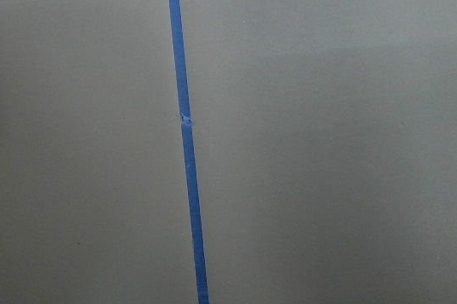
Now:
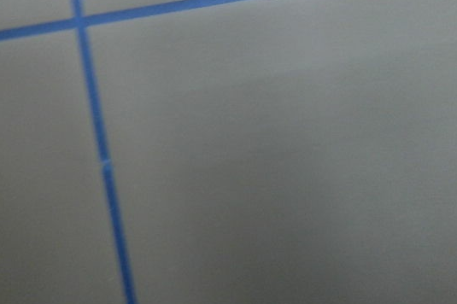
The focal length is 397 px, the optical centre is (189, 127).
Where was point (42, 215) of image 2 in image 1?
[119, 165]
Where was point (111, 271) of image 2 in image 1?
[181, 228]
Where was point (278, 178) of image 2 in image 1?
[356, 152]
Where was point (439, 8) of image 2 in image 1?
out of view
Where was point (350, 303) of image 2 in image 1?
[418, 286]
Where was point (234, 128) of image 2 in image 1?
[316, 97]
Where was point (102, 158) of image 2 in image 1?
[183, 115]
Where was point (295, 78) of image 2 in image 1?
[384, 51]
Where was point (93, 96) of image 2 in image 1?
[179, 52]
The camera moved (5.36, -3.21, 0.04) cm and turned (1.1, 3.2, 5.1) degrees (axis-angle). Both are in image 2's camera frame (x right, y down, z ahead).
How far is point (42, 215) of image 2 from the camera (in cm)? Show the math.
Match in image 1: (119, 165)
Lens distortion: small
Without the rotation = (119, 165) rotated by (-1.1, -3.2, -5.1) degrees = (100, 180)
Shift in x = 100 - 42 = 58 px
Pixels from centre = 100 - 189 = -89 px
Depth = (focal length * move right - pixels from centre * move ahead) / shift = (397 * 5.36 - (-89) * 0.04) / 58 = (2127.92 - (-3.56)) / 58 = 2131.48 / 58 = 36.7 cm
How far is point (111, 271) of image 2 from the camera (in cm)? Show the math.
Match in image 1: (181, 228)
Lens distortion: small
Without the rotation = (181, 228) rotated by (-1.1, -3.2, -5.1) degrees = (168, 238)
Shift in x = 168 - 111 = 57 px
Pixels from centre = 168 - 189 = -21 px
Depth = (focal length * move right - pixels from centre * move ahead) / shift = (397 * 5.36 - (-21) * 0.04) / 57 = (2127.92 - (-0.84)) / 57 = 2128.76 / 57 = 37.3 cm
